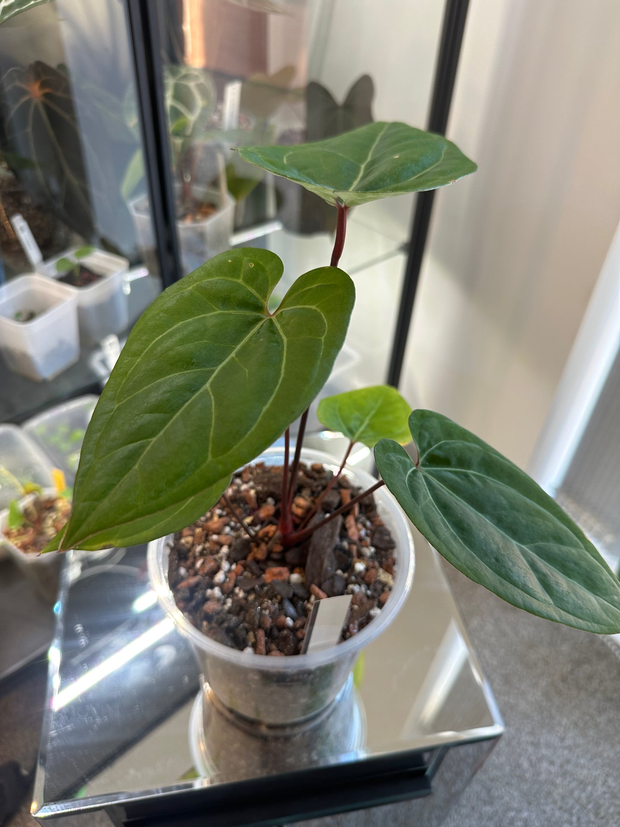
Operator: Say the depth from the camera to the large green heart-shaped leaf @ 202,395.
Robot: About 26.1 cm
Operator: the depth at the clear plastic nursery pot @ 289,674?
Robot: About 35.9 cm
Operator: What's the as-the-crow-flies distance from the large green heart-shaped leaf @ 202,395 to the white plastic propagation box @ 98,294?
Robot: About 37.3 cm
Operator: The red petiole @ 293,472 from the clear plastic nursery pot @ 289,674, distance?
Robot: About 9.7 cm
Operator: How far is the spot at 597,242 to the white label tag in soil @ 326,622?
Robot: About 36.4 cm
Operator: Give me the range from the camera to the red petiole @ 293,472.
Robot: About 37.2 cm
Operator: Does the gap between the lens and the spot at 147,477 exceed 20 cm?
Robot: Yes
